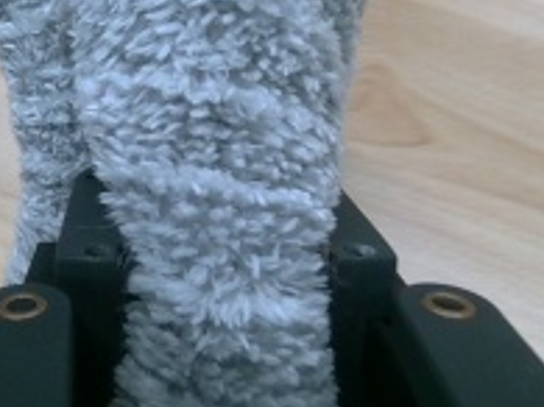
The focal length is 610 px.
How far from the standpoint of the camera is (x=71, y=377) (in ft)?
0.19

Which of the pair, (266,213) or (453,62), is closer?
(266,213)

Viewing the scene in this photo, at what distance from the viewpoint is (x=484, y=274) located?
16.5 centimetres

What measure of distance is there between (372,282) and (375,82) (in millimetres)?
114

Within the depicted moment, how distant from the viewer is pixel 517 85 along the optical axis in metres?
0.18

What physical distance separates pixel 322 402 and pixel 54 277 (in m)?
0.04

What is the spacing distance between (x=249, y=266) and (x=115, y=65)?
1.24 inches

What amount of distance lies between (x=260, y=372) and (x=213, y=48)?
4.1cm

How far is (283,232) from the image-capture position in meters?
0.08

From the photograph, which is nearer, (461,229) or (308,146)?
(308,146)

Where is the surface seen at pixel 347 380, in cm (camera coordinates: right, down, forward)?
(0.9, 2.3, 8.3)

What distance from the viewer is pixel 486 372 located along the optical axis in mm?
66

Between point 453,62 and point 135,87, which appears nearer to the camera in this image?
point 135,87

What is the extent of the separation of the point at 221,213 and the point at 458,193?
10.9 cm

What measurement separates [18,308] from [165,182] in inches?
0.96

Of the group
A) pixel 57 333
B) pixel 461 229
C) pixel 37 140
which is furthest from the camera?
pixel 461 229

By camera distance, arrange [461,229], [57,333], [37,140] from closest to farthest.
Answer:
1. [57,333]
2. [37,140]
3. [461,229]

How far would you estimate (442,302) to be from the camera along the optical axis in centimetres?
8.0

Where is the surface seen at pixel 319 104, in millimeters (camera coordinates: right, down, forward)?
(6, -13, 83)

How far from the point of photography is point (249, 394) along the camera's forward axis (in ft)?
0.26

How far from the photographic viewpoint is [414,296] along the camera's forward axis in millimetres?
79

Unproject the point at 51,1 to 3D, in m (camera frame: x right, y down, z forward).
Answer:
(-0.032, -0.029, 0.082)

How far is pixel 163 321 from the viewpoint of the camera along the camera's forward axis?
0.08m
